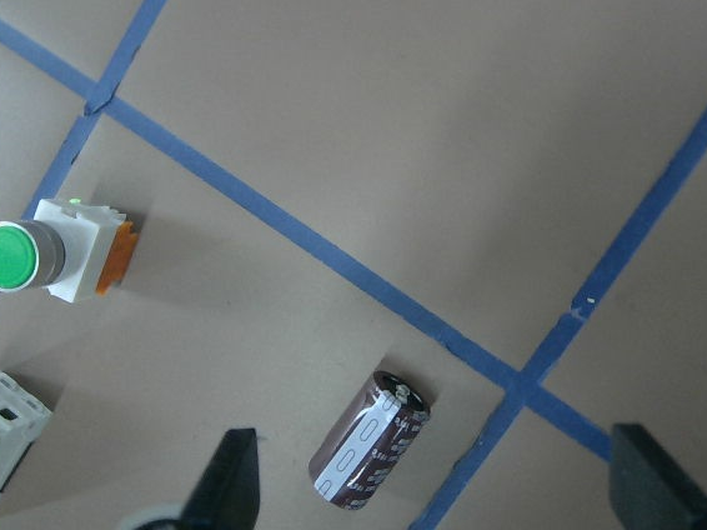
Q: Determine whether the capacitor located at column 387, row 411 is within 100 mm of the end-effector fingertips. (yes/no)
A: yes
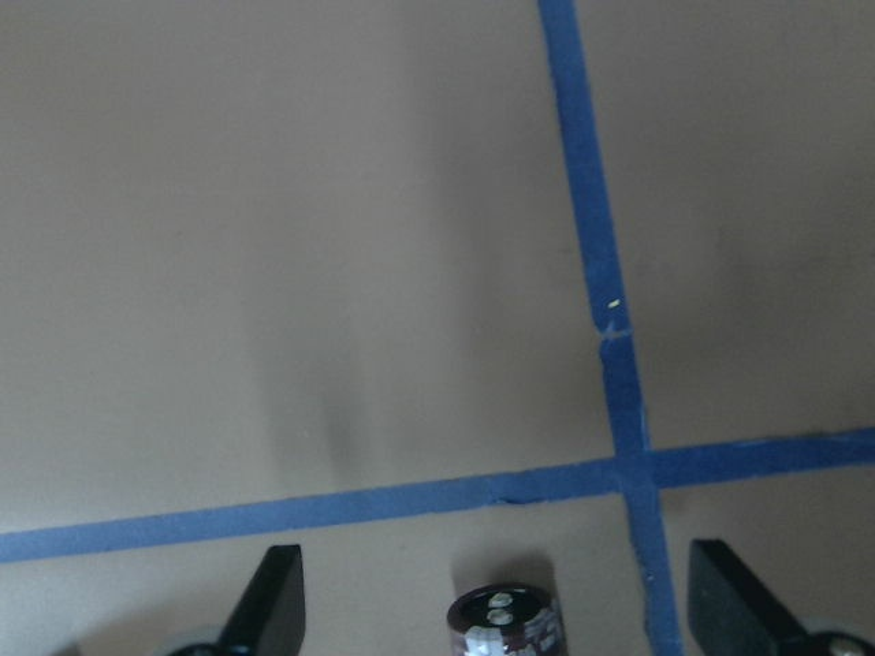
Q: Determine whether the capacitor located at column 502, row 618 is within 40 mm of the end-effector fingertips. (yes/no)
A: yes
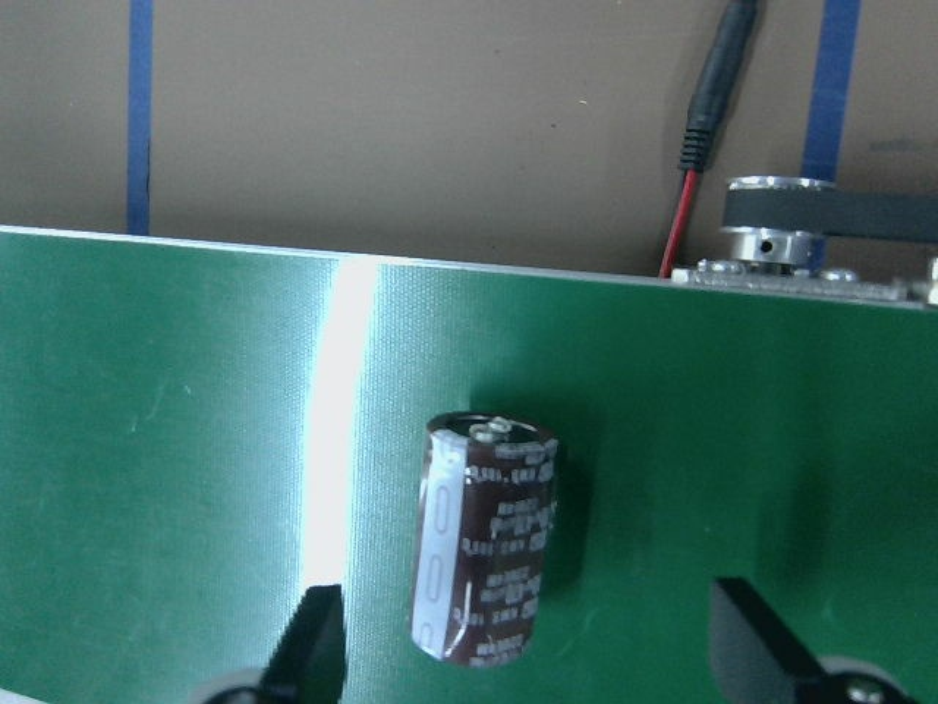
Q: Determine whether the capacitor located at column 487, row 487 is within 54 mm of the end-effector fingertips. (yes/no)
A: yes
